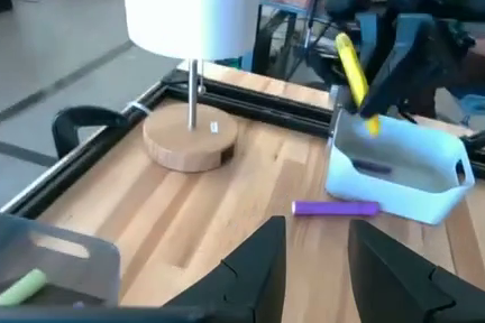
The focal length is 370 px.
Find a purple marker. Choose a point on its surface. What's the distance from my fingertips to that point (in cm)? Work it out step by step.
Where the fingertips would meet: pixel (325, 237), depth ≈ 11.0 cm
Purple marker: pixel (336, 206), depth ≈ 49.0 cm
Forward = object depth − fingertip depth = 49.0 − 11.0 = 38.0 cm
Right of the fingertips ≈ 5.0 cm
Down from the fingertips ≈ 2.5 cm
Distance = √(forward² + right² + down²) = √(38.0² + 5.0² + 2.5²) = 38.4 cm
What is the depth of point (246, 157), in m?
0.563
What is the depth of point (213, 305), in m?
0.057
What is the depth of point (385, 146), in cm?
60.5
